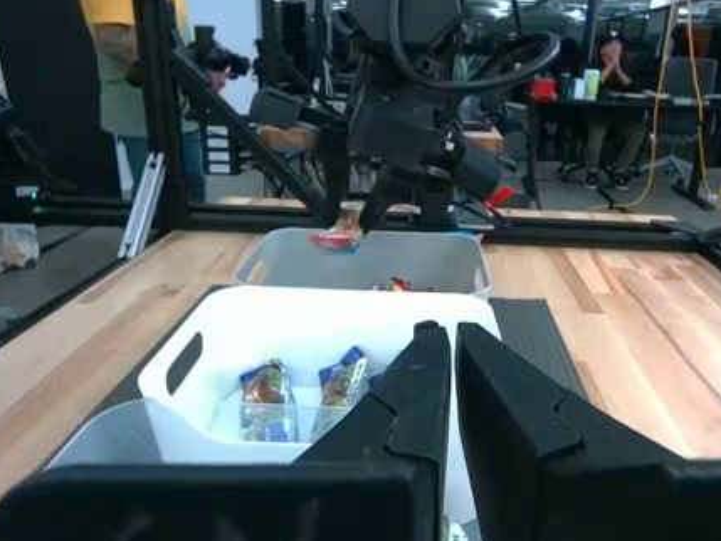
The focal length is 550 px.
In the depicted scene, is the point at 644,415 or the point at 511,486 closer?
the point at 511,486

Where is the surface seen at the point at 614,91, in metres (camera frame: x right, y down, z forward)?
(1.860, -1.311, 3.813)

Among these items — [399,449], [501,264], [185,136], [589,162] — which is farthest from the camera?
[589,162]

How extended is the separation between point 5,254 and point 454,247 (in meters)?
2.949

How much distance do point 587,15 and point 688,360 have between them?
4.114 m

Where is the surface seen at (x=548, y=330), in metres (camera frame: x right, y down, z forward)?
(0.179, 0.057, 0.506)

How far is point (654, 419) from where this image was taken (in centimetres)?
37.8

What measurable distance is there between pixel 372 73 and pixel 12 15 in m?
3.182

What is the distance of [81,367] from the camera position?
455 millimetres

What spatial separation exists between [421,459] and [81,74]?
3340 mm

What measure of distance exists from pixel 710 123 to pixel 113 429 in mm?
4893

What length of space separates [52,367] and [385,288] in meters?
0.278

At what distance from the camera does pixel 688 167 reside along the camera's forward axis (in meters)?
4.226

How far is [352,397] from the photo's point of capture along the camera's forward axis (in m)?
0.365

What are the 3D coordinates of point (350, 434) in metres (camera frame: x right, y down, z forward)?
(-0.001, 0.019, 0.065)

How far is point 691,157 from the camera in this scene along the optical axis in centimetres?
420.5

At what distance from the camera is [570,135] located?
4.124 metres

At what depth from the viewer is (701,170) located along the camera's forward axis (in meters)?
4.061

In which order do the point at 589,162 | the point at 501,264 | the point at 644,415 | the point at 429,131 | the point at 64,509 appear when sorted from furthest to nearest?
the point at 589,162 → the point at 501,264 → the point at 644,415 → the point at 429,131 → the point at 64,509

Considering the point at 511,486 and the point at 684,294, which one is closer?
the point at 511,486

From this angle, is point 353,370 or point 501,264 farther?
point 501,264

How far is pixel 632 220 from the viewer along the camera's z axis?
784 millimetres

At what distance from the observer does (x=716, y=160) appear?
4.128 meters
